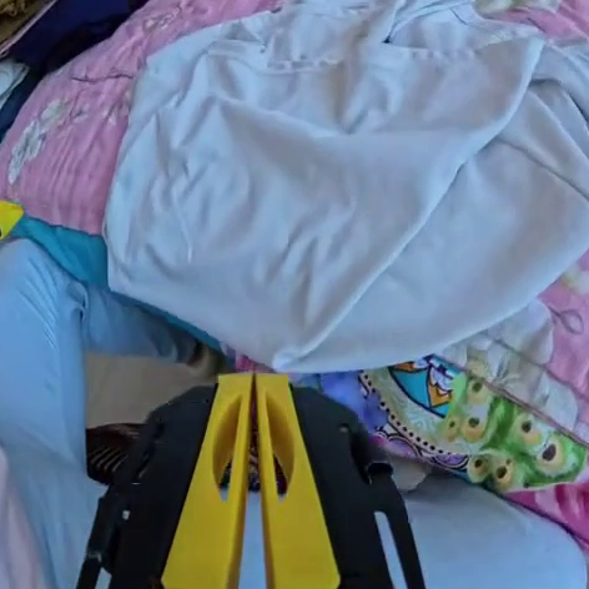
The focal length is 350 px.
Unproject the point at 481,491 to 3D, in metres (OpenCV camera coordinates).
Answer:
(0.136, 0.127, 0.204)

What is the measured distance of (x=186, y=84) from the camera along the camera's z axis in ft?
1.023

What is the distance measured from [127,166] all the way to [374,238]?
24.4 centimetres

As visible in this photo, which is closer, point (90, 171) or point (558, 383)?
point (558, 383)

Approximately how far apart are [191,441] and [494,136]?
0.247m

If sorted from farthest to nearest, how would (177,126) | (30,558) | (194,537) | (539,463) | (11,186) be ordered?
(11,186)
(177,126)
(539,463)
(30,558)
(194,537)

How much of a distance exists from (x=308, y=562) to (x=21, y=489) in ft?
0.763

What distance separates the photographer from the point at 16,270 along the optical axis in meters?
0.361

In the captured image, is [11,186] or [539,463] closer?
[539,463]

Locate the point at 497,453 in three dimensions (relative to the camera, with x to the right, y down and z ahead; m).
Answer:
(0.127, 0.088, 0.182)

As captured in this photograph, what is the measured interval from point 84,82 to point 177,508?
569mm

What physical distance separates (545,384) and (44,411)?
1.366ft

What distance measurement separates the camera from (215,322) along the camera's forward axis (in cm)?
28.3

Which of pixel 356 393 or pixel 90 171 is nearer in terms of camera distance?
pixel 356 393

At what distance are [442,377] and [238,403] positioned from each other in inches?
5.90

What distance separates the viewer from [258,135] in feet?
0.871

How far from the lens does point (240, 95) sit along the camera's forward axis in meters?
0.287

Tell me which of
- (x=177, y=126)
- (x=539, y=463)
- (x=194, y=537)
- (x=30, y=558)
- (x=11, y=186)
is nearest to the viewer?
(x=194, y=537)

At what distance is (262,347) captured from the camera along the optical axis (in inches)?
10.33

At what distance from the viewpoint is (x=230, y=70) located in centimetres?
30.1

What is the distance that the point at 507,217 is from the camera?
193 mm

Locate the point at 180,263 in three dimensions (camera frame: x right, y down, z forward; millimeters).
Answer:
(-92, -27, 281)

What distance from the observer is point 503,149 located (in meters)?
0.203
